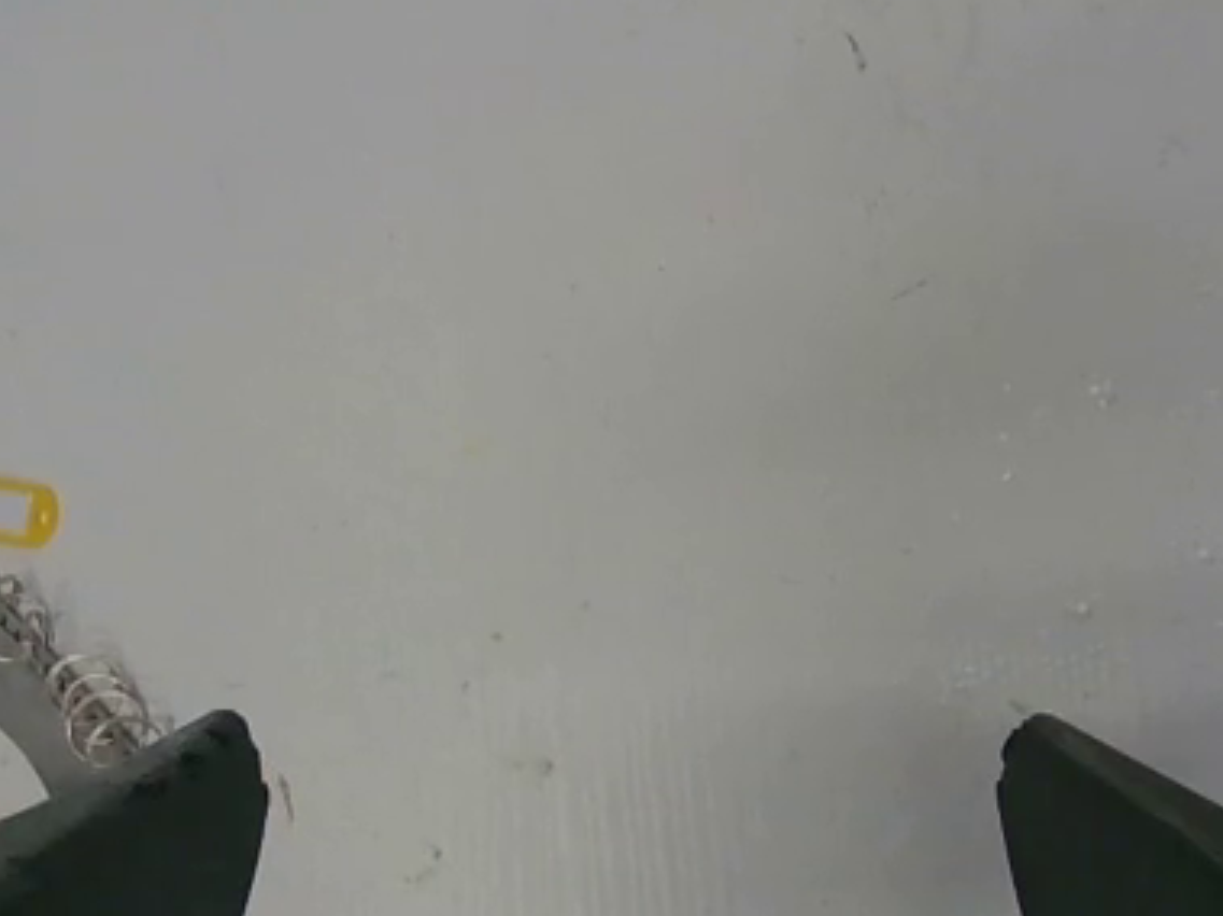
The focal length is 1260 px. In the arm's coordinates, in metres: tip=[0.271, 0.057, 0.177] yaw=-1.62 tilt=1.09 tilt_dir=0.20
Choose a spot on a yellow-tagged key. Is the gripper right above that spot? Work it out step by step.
Yellow-tagged key: at (11, 514)
Going straight down, the gripper lands at: (938, 758)
Offset right in the image ≈ -0.326 m
Offset up in the image ≈ 0.089 m
Image right, in the arm's axes = (cos(yaw), sin(yaw)) = (cos(-1.62), sin(-1.62)) = (-0.049, -0.999)
Image up, in the arm's axes = (-sin(yaw), cos(yaw)) = (0.999, -0.049)
Move = offset right × image right + offset up × image up = -0.326 × (-0.049, -0.999) + 0.089 × (0.999, -0.049) = (0.105, 0.321) m
Target = tip + move = (0.271, 0.057) + (0.105, 0.321) = (0.376, 0.378) m
Length of the move = √(0.105² + 0.321²) = 0.338 m
Lined up (within 0.02 m)? 0.338 ≥ 0.02, so no
